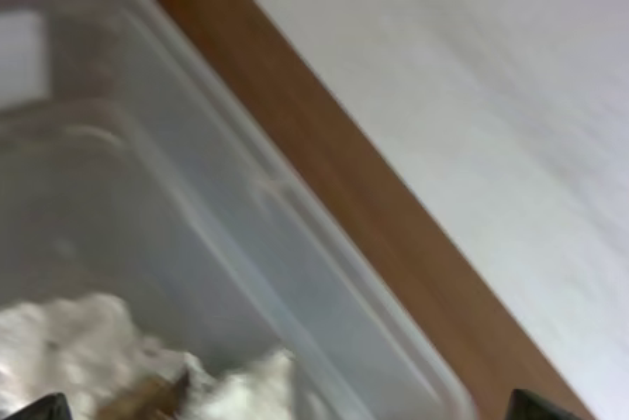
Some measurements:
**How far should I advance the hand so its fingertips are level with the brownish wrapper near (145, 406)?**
11.8 cm.

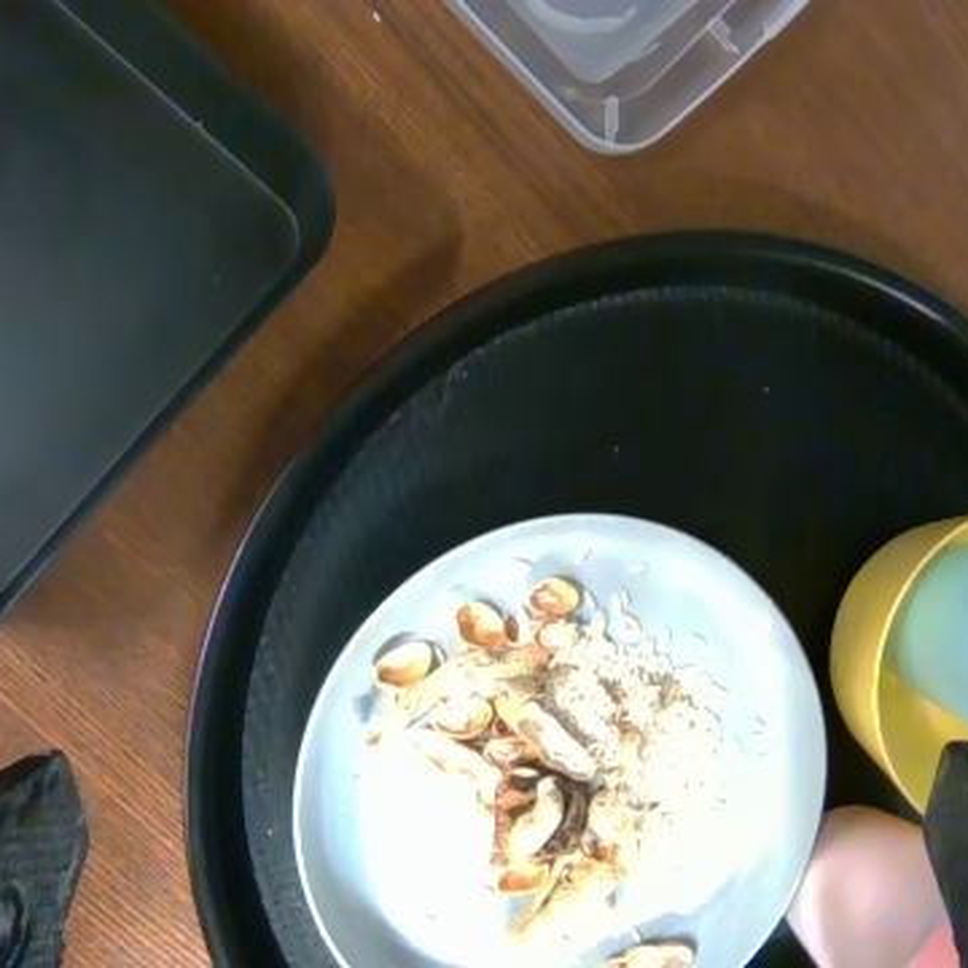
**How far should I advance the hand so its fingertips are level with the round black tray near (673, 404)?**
22.6 cm.

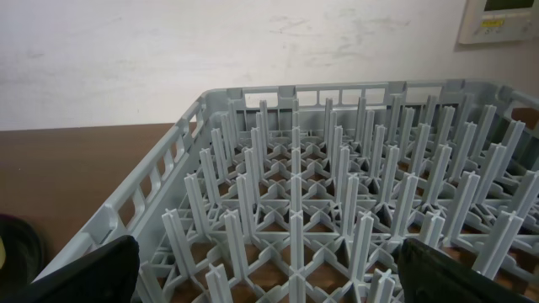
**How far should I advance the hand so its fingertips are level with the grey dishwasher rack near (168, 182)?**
21.9 cm.

